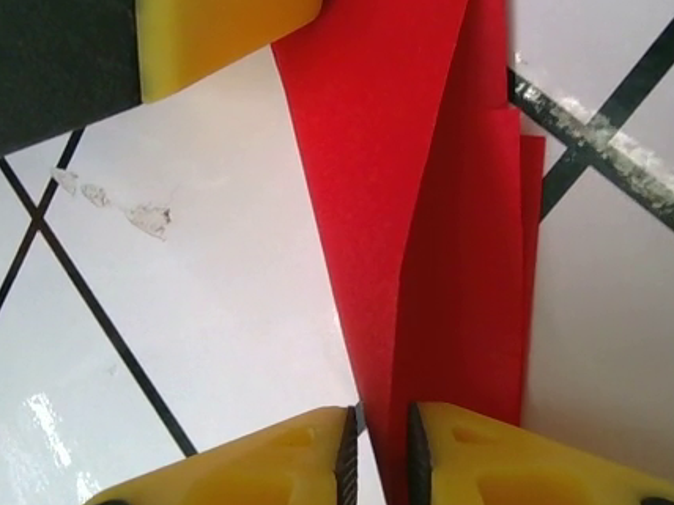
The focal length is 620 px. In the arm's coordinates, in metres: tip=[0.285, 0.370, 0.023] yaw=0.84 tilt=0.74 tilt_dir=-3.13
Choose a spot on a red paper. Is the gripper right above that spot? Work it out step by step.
Red paper: at (407, 126)
Spot straight below the gripper: (394, 431)
Offset right in the picture ≈ 0.002 m
Offset up in the picture ≈ 0.047 m
Picture right, in the arm's axes = (cos(yaw), sin(yaw)) = (cos(0.84), sin(0.84)) = (0.667, 0.745)
Picture up, in the arm's axes = (-sin(yaw), cos(yaw)) = (-0.745, 0.667)
Move = offset right * picture right + offset up * picture up = 0.002 * (0.667, 0.745) + 0.047 * (-0.745, 0.667) = (-0.034, 0.033) m
New position = tip + move = (0.285, 0.370) + (-0.034, 0.033) = (0.251, 0.403) m
Length of the move = sqrt((-0.034)^2 + 0.033^2) = 0.047 m
Lined up (within 0.02 m)? 0.047 >= 0.02, so no
